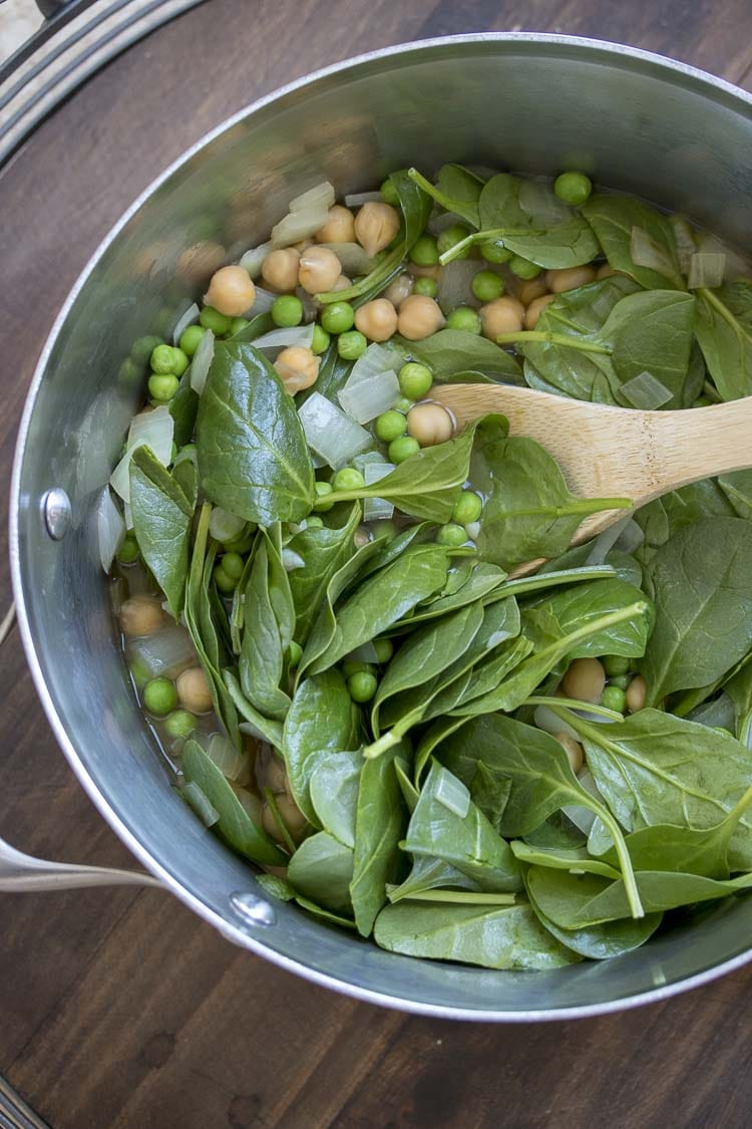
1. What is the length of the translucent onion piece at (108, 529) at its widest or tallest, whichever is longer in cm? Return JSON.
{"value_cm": 2}
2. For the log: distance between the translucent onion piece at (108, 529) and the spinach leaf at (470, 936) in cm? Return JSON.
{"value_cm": 14}
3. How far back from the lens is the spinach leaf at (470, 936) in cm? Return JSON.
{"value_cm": 40}
